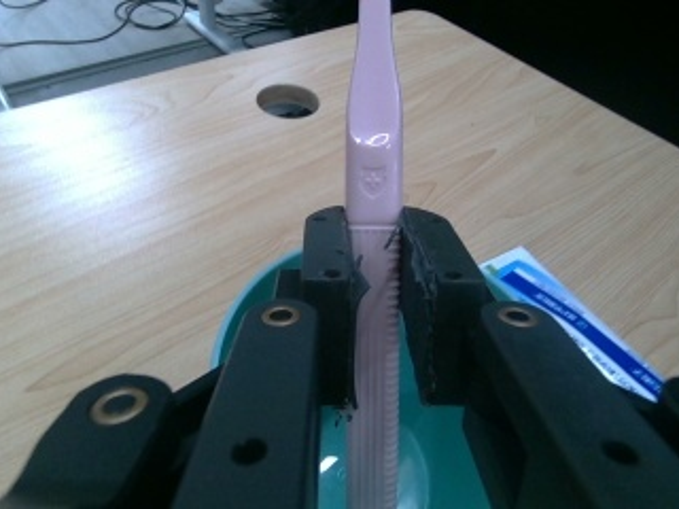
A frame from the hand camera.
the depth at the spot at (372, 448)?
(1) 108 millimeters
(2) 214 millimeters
(1)

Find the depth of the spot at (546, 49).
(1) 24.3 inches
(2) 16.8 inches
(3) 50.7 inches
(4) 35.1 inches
(1)

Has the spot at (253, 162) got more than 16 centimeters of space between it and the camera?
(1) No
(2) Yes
(2)

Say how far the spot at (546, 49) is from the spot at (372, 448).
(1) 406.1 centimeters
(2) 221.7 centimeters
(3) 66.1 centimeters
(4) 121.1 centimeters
(3)

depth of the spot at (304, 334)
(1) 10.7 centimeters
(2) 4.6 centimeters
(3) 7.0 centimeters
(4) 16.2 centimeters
(3)

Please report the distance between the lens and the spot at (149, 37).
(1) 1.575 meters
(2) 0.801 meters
(1)

